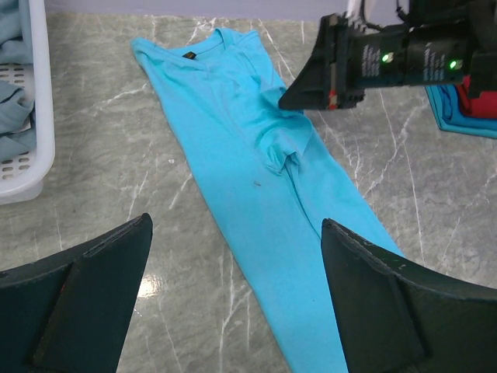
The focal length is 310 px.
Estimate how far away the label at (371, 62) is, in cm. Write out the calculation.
Real size ≈ 2.9 cm
Endpoints: (371, 46), (371, 76)
Apparent size = 76 - 46 = 30 px
Depth = focal length * real size / apparent size = 310 * 2.9 / 30 = 30.0 cm
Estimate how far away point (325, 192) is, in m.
0.43
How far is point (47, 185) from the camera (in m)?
0.35
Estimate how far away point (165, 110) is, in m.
0.42
